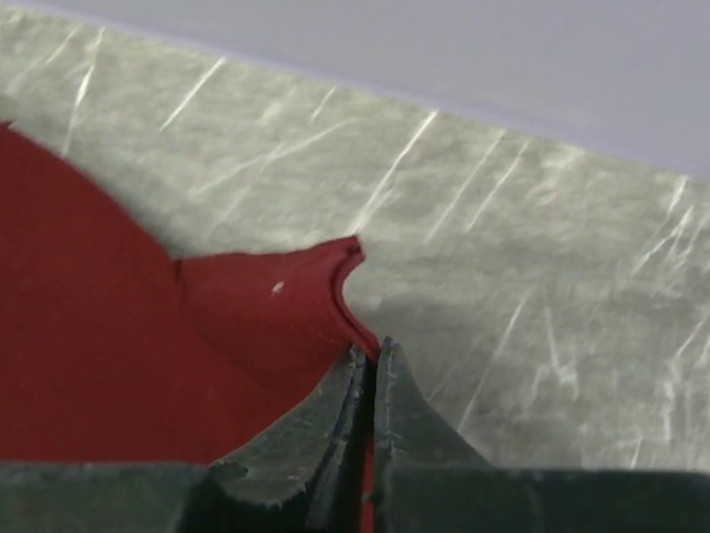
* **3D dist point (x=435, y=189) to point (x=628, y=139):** 119 mm
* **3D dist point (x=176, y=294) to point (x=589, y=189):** 259 mm
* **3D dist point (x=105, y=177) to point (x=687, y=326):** 374 mm
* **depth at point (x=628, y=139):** 364 mm
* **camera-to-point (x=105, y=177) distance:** 417 mm
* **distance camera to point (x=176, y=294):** 378 mm
